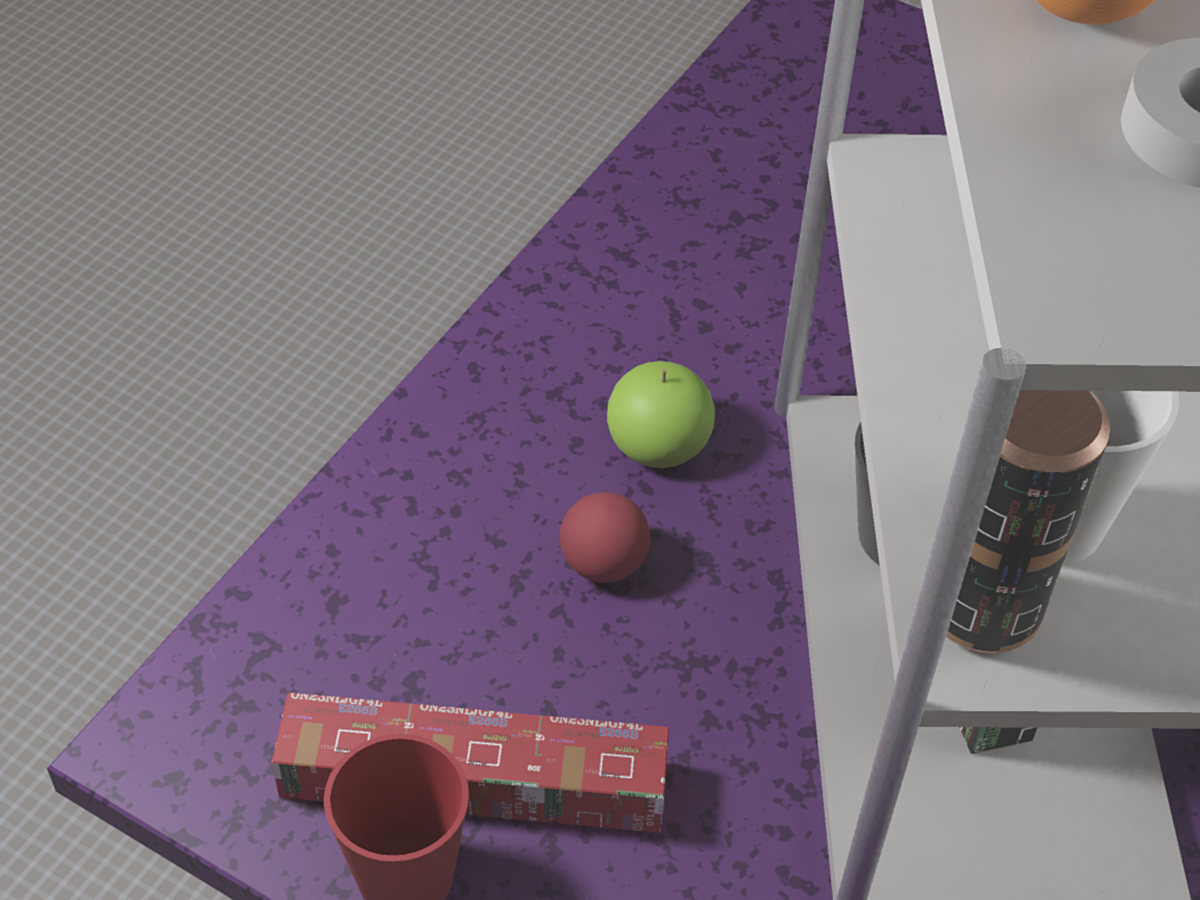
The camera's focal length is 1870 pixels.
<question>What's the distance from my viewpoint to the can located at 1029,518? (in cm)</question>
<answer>I'd say 74.6 centimetres.</answer>
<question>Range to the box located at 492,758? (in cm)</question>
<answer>The box located at 492,758 sits about 100.5 centimetres away.</answer>
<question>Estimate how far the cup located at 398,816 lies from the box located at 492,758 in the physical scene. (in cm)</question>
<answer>Roughly 5.9 centimetres in a straight line.</answer>
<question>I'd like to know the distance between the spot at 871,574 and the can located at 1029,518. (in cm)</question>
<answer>Roughly 38.0 centimetres.</answer>
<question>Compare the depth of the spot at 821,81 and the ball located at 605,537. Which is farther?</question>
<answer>The spot at 821,81.</answer>
